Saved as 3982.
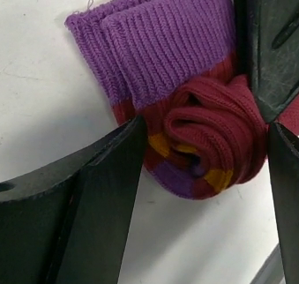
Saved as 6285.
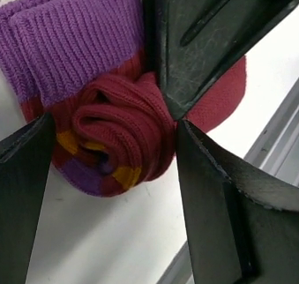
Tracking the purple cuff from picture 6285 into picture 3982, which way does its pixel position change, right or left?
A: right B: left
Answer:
A: right
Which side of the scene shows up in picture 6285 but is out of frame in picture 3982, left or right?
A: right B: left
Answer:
A: right
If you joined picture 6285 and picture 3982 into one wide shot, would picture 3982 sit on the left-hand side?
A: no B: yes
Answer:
B: yes
